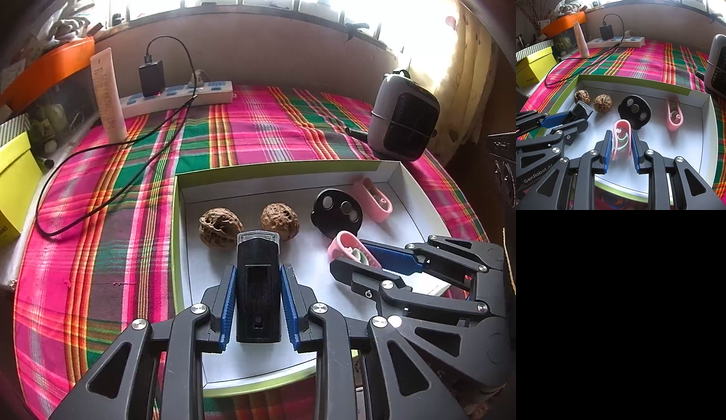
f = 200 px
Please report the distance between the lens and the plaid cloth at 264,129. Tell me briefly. The range from the camera to the plaid cloth at 264,129 is 25.1 cm.
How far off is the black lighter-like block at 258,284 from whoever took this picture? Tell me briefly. The camera sees the black lighter-like block at 258,284 at a depth of 10.6 cm.
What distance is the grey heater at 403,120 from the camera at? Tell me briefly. From the lens, the grey heater at 403,120 is about 19.7 cm away.
